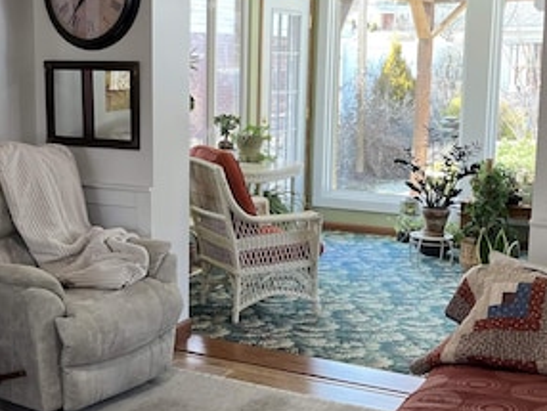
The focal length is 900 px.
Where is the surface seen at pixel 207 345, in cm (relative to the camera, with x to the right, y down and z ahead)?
(-34, 71, 460)

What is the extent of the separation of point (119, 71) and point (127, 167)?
0.48 metres

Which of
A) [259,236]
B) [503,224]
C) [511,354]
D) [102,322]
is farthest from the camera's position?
[503,224]

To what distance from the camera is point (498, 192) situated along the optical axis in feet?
20.6

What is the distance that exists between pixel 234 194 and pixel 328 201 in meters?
3.02

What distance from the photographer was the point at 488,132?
735 cm

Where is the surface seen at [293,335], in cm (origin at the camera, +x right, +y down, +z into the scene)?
(10, 69, 486)

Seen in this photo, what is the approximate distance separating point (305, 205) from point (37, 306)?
4797 mm

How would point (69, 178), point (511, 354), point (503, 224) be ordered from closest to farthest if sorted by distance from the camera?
point (511, 354) → point (69, 178) → point (503, 224)

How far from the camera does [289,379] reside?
13.7 ft

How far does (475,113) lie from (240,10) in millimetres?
2050

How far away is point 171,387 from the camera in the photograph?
3991 mm

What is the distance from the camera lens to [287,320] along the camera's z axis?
5.15m

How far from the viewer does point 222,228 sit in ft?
16.6

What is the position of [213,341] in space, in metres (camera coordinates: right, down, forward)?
(-0.31, 0.70, 4.67)

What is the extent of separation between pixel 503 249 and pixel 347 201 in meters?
2.10

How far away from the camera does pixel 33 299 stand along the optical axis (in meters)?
3.50

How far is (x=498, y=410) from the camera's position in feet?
8.28

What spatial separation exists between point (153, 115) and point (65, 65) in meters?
0.55

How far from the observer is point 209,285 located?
582cm

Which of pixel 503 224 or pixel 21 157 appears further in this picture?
pixel 503 224

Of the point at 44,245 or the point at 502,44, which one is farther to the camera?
the point at 502,44

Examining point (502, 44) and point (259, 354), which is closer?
point (259, 354)
